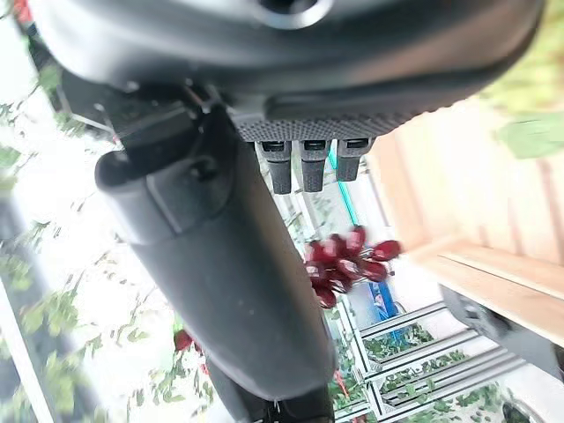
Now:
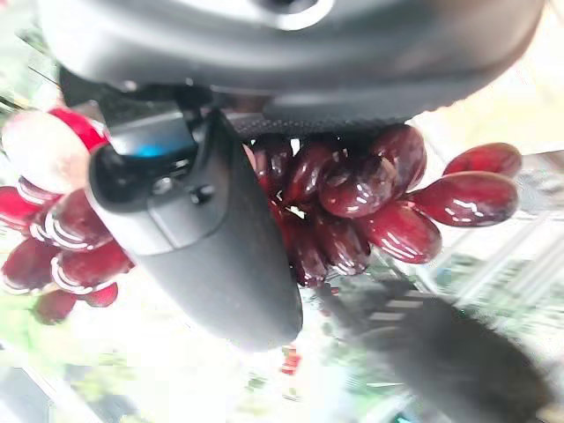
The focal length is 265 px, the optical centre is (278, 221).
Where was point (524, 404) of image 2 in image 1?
out of view
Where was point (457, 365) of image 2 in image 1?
out of view
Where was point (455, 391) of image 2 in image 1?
out of view
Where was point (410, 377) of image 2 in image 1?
out of view
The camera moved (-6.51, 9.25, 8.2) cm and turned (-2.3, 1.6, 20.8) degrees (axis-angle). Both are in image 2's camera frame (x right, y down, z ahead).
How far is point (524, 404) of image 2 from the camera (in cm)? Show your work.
In image 1: out of view, so can't triangulate
Depth ≈ 15.5 cm
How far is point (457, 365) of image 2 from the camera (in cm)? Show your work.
In image 1: out of view, so can't triangulate
Depth ≈ 17.3 cm
